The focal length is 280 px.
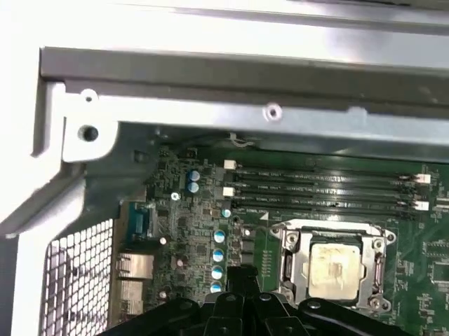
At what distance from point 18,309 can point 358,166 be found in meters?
0.23

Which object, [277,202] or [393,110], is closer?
[393,110]

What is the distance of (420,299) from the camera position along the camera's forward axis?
224mm

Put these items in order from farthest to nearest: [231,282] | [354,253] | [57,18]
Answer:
[57,18] → [354,253] → [231,282]

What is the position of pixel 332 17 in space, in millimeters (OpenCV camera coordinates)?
(98, -139, 248)

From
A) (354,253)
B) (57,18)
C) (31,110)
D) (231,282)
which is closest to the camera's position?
(31,110)

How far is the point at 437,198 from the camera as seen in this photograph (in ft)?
0.74

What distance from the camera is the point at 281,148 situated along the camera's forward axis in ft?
0.73

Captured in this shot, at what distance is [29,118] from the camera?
0.07m

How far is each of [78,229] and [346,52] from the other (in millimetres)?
255

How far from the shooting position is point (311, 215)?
0.731 feet

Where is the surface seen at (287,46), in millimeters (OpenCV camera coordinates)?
(58, -112, 248)

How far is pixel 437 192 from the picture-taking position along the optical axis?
0.737 feet

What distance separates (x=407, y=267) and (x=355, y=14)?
22.4 centimetres

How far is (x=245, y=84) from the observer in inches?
2.91

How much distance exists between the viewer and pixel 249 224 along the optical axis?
0.22 meters

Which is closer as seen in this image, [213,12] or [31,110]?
[31,110]

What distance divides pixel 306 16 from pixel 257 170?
0.15 meters

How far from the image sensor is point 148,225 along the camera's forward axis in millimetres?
222

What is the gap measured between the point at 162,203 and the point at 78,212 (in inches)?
5.23

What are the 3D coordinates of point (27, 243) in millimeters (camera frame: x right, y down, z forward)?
(-64, 24, 90)

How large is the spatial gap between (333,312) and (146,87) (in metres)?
0.10
